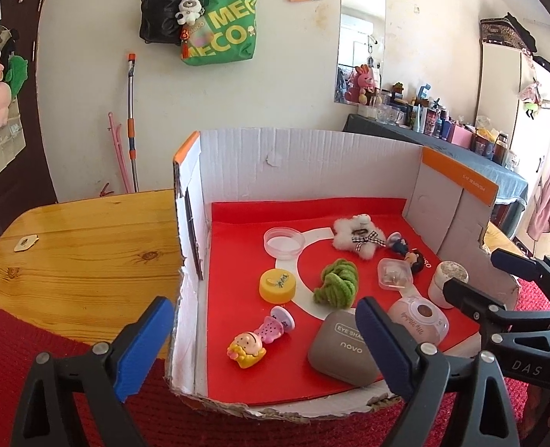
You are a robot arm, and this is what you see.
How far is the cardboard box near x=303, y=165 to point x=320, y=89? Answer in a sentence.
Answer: The Euclidean distance from the cardboard box near x=303, y=165 to point x=320, y=89 measures 1.075 m.
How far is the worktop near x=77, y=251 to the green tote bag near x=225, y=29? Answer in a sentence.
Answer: The Euclidean distance from the worktop near x=77, y=251 to the green tote bag near x=225, y=29 measures 0.987 m.
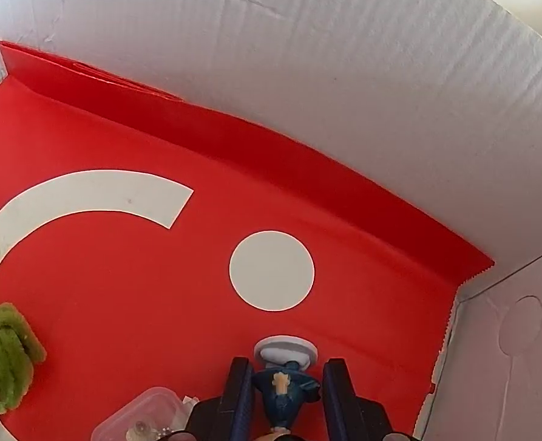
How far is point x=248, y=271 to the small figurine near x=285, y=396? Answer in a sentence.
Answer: The Euclidean distance from point x=248, y=271 to the small figurine near x=285, y=396 measures 0.051 m.
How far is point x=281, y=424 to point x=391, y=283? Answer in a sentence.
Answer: The Euclidean distance from point x=281, y=424 to point x=391, y=283 measures 0.074 m.
